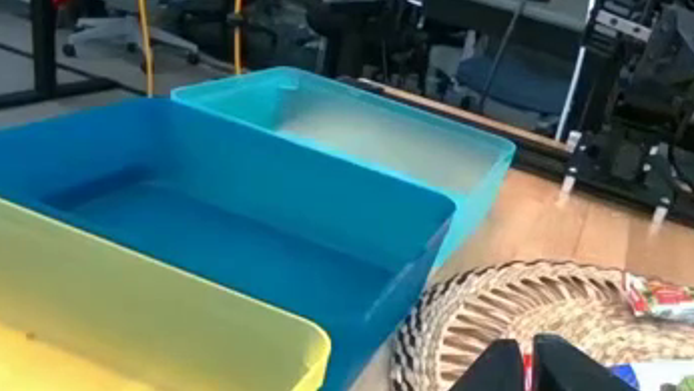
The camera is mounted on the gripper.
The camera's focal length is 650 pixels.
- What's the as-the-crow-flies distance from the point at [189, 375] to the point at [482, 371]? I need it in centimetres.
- They're about 26.6 cm apart.
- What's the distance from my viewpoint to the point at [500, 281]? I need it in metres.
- The camera is 0.484 m from the point at [500, 281].
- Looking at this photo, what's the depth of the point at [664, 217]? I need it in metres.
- Close to 0.686 m.
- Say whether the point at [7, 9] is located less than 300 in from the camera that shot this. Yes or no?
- yes
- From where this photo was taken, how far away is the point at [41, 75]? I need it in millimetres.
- I'd say 3021 mm.
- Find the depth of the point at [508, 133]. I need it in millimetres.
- It's about 830 mm away.
